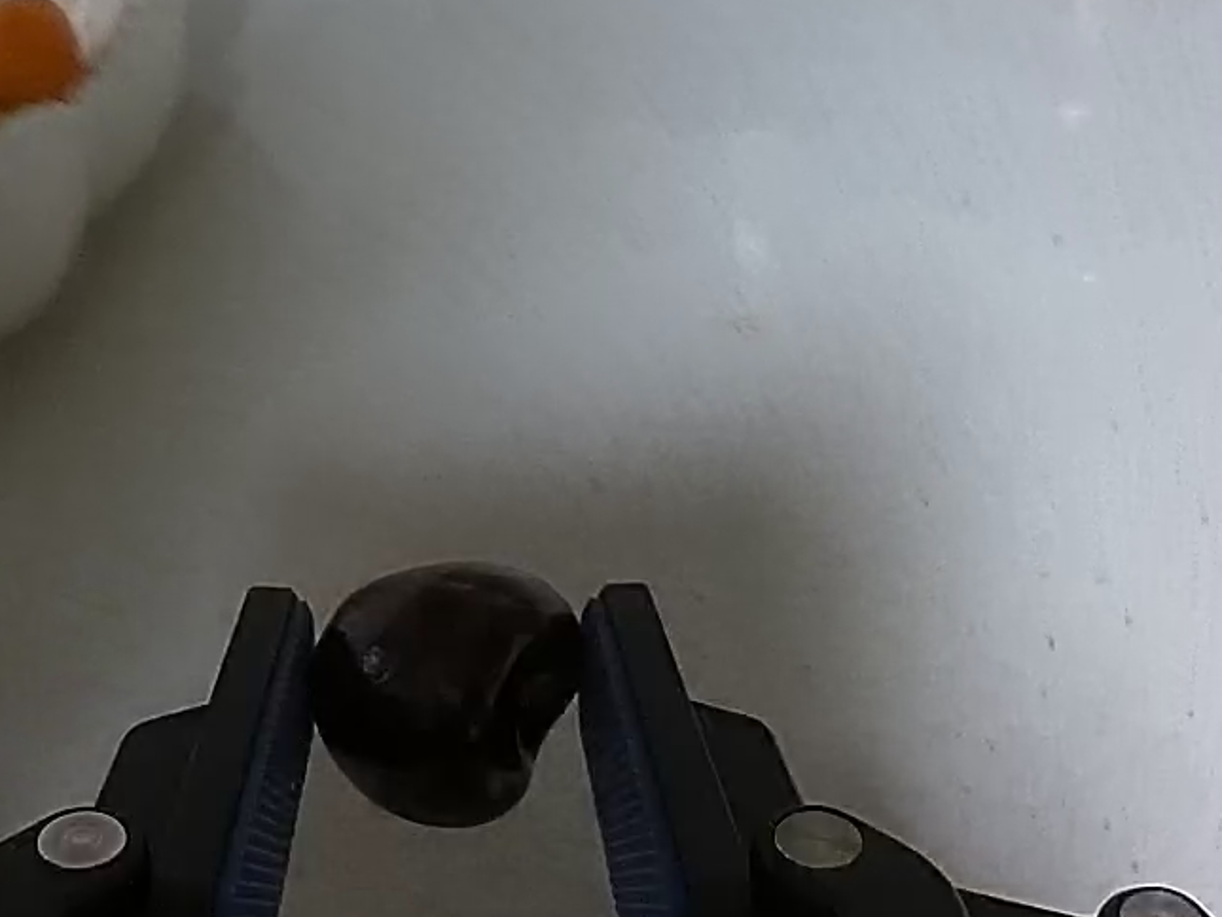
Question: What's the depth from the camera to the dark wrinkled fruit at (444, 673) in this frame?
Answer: 10.9 cm.

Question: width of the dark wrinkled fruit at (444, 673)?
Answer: 2.4 cm.

